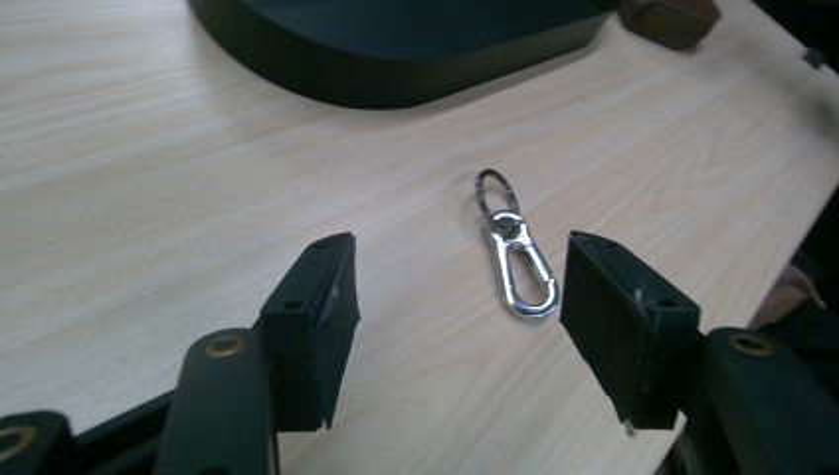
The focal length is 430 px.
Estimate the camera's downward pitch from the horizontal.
55°
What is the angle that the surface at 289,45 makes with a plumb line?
2°
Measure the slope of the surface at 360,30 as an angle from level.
1°
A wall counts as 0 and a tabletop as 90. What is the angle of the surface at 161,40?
90°
